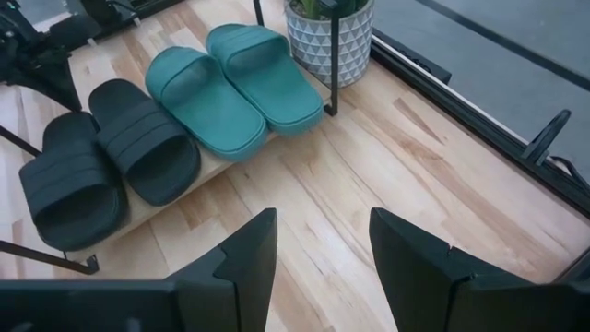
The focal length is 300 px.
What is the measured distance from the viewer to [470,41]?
1773mm

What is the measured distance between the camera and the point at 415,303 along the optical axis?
0.074 m

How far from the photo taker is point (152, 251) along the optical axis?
15.37 inches

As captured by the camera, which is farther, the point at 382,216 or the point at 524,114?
the point at 524,114

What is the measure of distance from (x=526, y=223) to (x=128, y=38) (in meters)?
0.793

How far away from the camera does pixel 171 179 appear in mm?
361

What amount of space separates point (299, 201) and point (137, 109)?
239 mm

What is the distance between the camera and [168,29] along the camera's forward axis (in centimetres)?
65.3

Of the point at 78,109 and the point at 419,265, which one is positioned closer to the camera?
the point at 419,265

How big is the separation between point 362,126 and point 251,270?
1.358 feet

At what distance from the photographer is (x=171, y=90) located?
40.4 centimetres

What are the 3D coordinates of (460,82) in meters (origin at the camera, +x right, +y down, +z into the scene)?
(0.890, -0.455, 1.604)

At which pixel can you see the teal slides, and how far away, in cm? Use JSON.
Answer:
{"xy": [207, 101], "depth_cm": 41.8}

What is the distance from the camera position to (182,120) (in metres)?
0.405

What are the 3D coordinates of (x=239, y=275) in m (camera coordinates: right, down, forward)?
(-0.011, 0.022, 0.061)

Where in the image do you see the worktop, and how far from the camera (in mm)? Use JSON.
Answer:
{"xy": [370, 175], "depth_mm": 412}

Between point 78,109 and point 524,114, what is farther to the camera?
point 524,114

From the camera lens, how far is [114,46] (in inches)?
25.39

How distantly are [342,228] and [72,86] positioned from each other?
1.427 ft
